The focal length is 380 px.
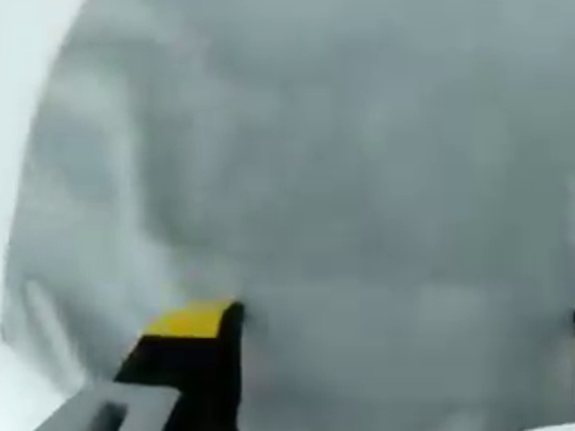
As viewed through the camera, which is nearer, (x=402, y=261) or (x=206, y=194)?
(x=402, y=261)

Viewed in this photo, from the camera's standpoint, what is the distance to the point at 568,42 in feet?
0.310

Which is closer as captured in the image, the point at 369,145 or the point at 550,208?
the point at 550,208

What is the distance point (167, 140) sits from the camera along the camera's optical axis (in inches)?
5.98

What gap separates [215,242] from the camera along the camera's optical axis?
13.9 cm

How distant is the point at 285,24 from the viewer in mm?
145

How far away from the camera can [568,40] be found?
95 mm

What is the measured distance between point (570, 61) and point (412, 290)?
3.78 inches

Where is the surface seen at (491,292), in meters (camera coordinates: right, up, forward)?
(0.062, -0.026, 0.107)

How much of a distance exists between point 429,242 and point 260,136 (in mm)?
72

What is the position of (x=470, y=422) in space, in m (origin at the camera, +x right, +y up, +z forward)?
(0.053, -0.071, 0.102)

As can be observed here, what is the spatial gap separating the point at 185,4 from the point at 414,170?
13.3cm

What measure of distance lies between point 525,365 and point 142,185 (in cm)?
15.4

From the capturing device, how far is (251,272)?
134 mm

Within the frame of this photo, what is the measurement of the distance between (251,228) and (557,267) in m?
0.103

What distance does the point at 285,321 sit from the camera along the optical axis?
12.8 cm

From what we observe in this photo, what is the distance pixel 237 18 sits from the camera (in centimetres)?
15.1

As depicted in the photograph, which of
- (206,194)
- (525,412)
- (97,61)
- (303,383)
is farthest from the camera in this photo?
(97,61)

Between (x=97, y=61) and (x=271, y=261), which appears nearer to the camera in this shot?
(x=271, y=261)

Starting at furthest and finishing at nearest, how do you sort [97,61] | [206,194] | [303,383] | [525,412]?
[97,61]
[206,194]
[303,383]
[525,412]

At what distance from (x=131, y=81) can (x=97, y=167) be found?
0.137 ft

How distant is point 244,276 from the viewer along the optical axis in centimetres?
13.4

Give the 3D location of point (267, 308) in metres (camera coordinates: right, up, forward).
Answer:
(-0.008, -0.032, 0.130)
